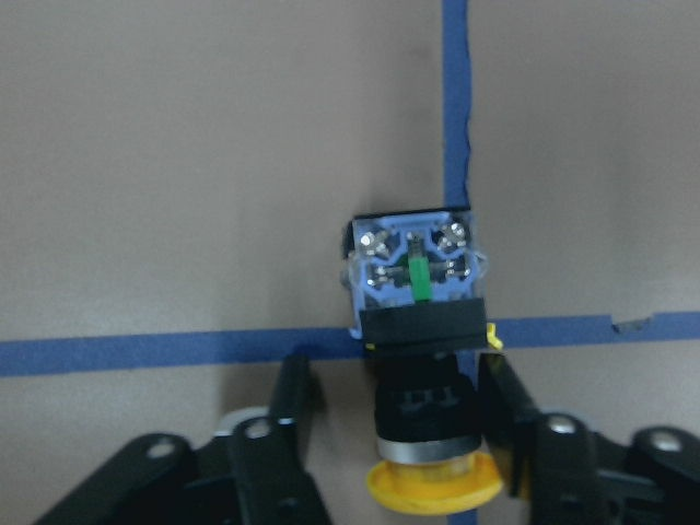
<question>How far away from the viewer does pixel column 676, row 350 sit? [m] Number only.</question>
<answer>0.179</answer>
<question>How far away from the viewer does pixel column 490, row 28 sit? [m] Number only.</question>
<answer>0.170</answer>
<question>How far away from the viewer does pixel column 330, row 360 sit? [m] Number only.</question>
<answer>0.160</answer>
